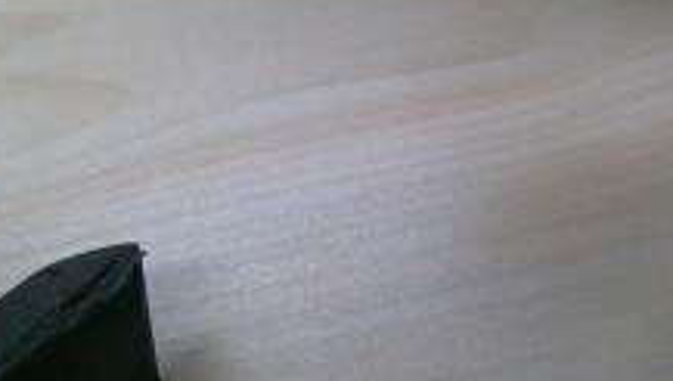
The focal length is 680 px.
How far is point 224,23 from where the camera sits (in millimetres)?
137

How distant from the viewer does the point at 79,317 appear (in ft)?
0.241

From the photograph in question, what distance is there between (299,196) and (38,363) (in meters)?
0.056

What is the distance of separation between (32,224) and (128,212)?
0.016 meters

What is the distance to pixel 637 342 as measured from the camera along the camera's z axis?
0.098 m

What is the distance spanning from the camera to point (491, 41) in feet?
0.415

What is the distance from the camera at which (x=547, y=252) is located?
10.7cm

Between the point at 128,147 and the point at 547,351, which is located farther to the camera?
the point at 128,147

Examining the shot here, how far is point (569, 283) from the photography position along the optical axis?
4.08 inches

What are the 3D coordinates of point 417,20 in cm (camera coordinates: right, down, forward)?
(1.6, -3.2, 13.0)

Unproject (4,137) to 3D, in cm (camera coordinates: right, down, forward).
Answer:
(-5.8, -0.9, 12.7)

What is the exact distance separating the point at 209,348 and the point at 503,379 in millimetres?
45

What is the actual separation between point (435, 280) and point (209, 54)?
63mm

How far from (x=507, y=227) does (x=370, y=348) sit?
0.099 feet

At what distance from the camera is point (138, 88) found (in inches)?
5.18

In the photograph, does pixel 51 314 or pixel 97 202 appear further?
pixel 97 202

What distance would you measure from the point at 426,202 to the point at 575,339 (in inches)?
1.30

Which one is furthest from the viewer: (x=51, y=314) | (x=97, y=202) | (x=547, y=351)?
(x=97, y=202)

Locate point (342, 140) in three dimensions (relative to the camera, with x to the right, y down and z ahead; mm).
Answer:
(2, -9, 121)

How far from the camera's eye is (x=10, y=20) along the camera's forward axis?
0.460 feet

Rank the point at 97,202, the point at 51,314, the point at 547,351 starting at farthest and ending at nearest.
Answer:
the point at 97,202 > the point at 547,351 > the point at 51,314

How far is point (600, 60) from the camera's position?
0.123 metres

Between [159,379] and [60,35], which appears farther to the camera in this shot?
[60,35]
